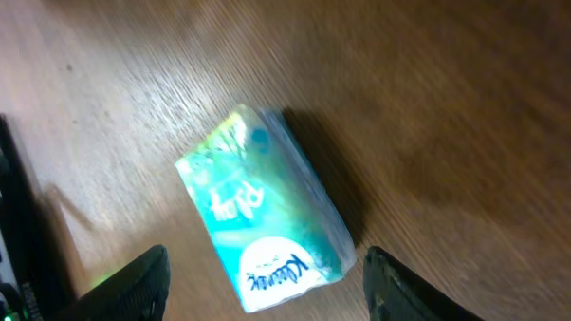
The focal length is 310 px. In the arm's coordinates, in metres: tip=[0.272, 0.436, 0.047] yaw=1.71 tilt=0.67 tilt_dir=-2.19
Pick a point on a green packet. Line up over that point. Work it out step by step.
Green packet: pixel (281, 238)
Going straight down, the gripper lands at: (295, 242)
Offset right in the picture ~ -0.006 m
Offset up in the picture ~ 0.001 m
Picture right, in the arm's axes = (cos(yaw), sin(yaw)) = (cos(1.71), sin(1.71)) = (-0.139, 0.990)
Picture up, in the arm's axes = (-sin(yaw), cos(yaw)) = (-0.990, -0.139)
Move = offset right * picture right + offset up * picture up = -0.006 * (-0.139, 0.990) + 0.001 * (-0.990, -0.139) = (0.000, -0.006) m
Goal = tip + move = (0.272, 0.436) + (0.000, -0.006) = (0.272, 0.430) m
Distance to move = sqrt(0.000**2 + (-0.006)**2) = 0.006 m
Already lined up (within 0.02 m)? 0.006 < 0.02, so yes
